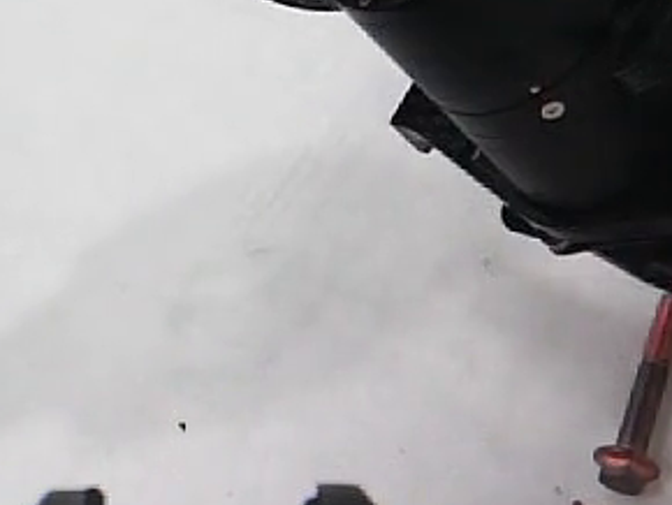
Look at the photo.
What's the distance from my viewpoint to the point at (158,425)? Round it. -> 0.45 m
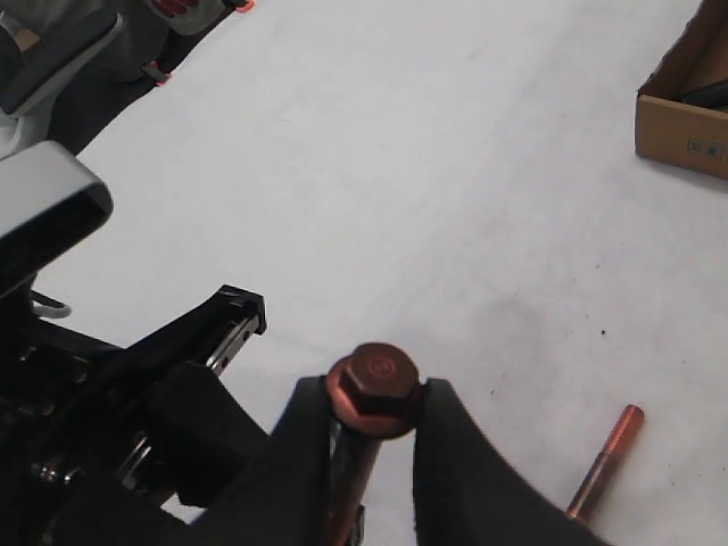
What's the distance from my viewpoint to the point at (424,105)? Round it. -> 0.43 m
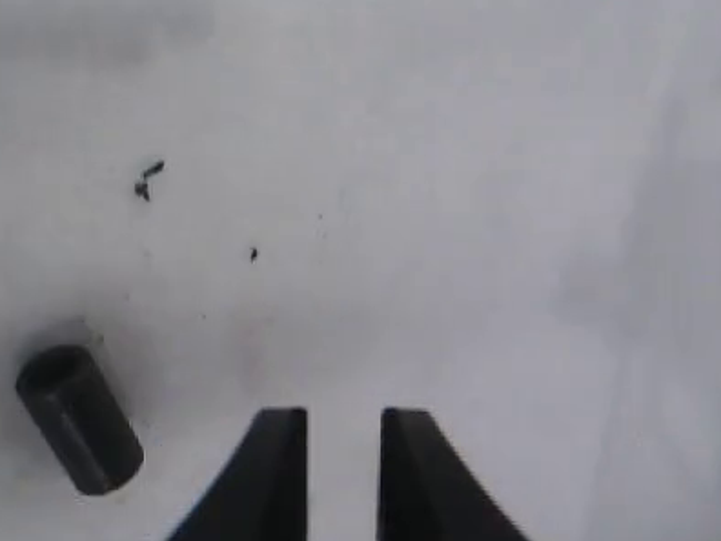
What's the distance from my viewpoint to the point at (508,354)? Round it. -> 0.32 m
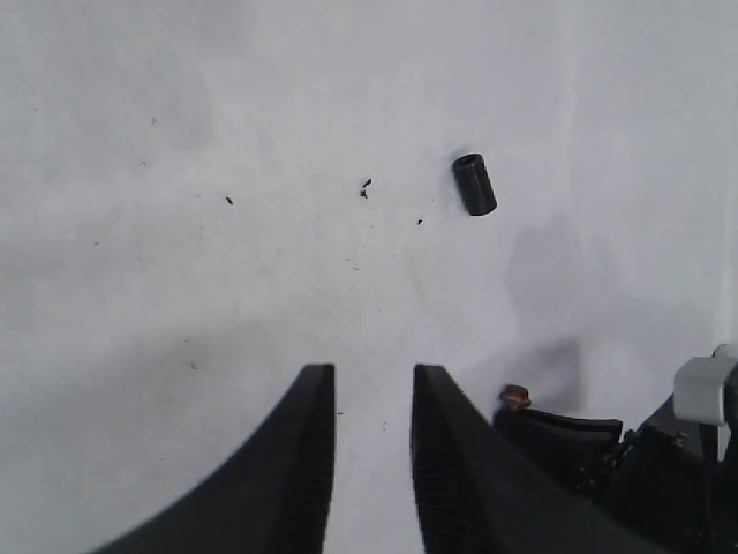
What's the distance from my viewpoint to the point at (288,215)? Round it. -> 0.26 m
